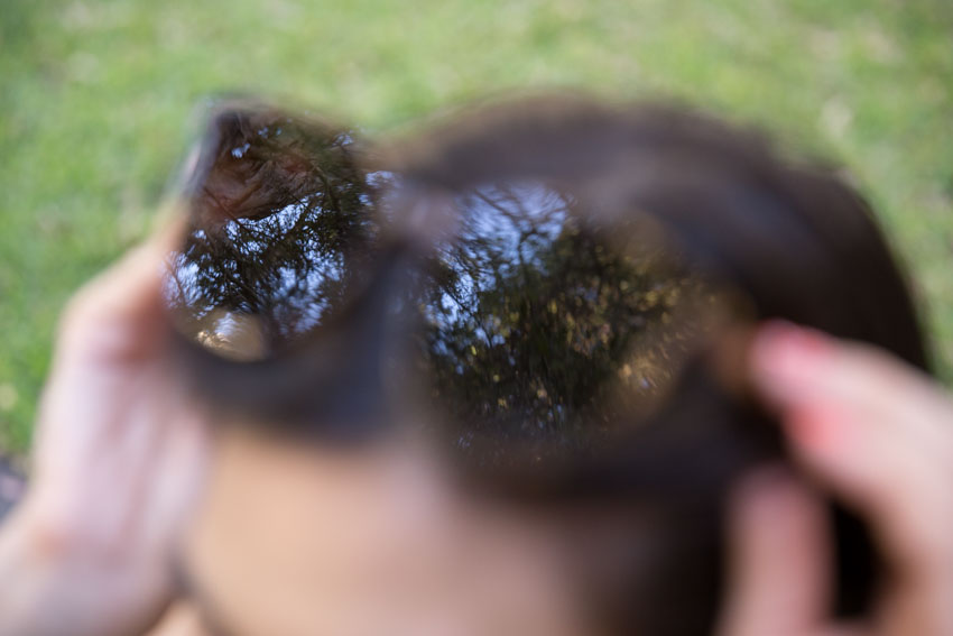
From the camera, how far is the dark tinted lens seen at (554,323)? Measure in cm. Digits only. 20.0
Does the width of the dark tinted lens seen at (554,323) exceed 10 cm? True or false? False.
